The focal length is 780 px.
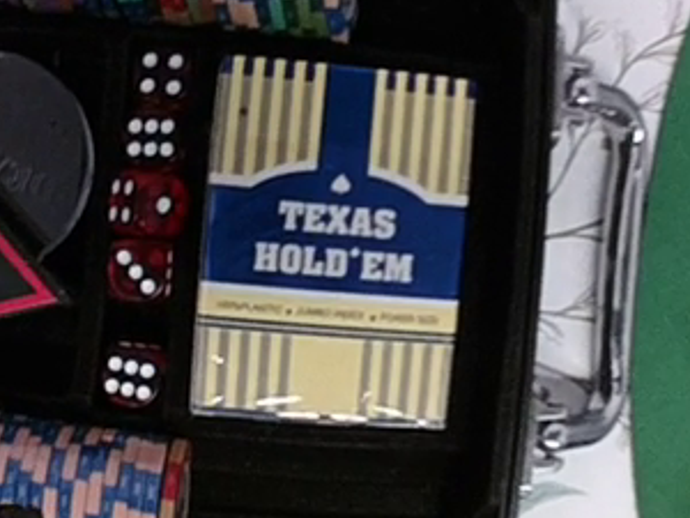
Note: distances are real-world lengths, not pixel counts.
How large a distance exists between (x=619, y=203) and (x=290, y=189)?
0.326 ft

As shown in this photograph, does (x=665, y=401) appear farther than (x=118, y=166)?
Yes

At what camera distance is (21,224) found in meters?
0.200

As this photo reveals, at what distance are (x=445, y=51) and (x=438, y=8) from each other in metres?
0.013

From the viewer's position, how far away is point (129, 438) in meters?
0.188

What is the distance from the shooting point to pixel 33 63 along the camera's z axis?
0.200 m

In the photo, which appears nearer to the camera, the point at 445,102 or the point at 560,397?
the point at 445,102

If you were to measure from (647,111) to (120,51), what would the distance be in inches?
6.23

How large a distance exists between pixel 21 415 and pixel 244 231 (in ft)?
0.249

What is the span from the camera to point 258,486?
214mm

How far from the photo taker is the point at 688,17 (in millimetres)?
231

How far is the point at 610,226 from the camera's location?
8.80 inches

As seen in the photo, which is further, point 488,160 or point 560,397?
point 560,397

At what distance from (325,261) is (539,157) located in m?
0.060

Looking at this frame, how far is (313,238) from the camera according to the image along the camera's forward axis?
0.193 metres

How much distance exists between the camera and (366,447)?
0.693ft

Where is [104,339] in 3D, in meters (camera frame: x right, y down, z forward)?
(-0.063, 0.022, 0.200)

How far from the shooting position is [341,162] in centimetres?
19.2

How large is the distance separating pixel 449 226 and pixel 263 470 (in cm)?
8.5

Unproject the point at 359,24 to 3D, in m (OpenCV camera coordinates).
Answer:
(0.004, -0.066, 0.213)

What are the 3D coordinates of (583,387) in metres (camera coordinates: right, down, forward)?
(0.072, 0.040, 0.229)
